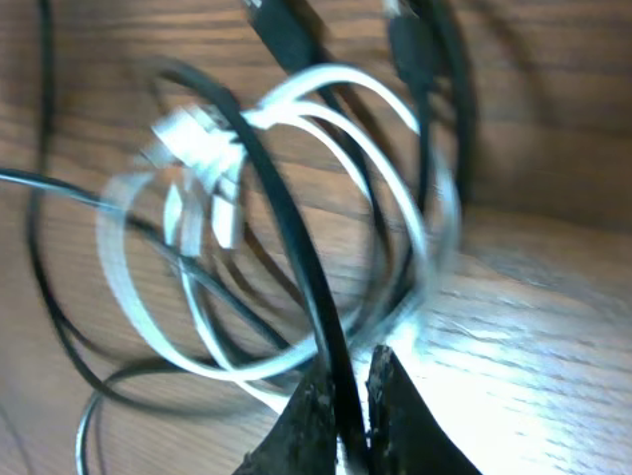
Quick one: depth of the surface at column 3, row 438?
Answer: Approximately 288 millimeters
What's the range from the camera to the surface at column 322, row 86?
Answer: Approximately 147 millimeters
Which is farther from the spot the photo was taken from, the surface at column 571, row 458 or the surface at column 147, row 363?
Answer: The surface at column 147, row 363
Is the surface at column 237, row 97 at a shallower depth than the surface at column 549, row 329?
Answer: No
What's the camera's distance to the surface at column 83, row 339?
Answer: Approximately 233 millimeters
